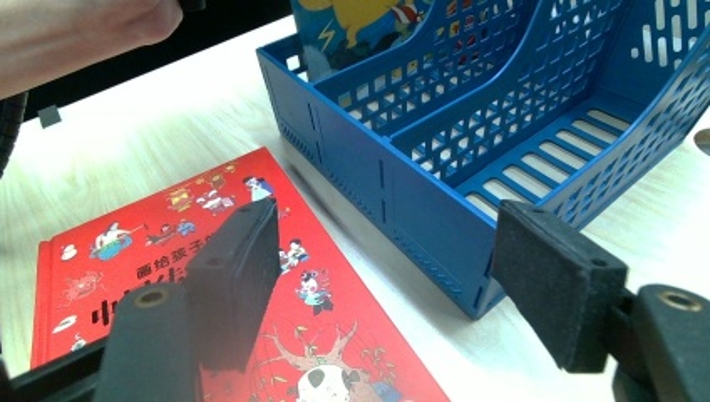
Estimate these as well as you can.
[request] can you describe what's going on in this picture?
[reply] a dark two-jawed gripper is open above a pale wood-look table. a red illustrated book with chinese writing lies flat on the left, and a blue plastic file holder with slots stands on the right with another illustrated book in it. part of someone's hand or arm shows at the top left.
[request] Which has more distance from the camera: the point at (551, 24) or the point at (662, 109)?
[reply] the point at (551, 24)
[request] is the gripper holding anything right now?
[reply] no, nothing
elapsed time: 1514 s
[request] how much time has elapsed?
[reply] 1514 s
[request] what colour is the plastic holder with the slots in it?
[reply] blue
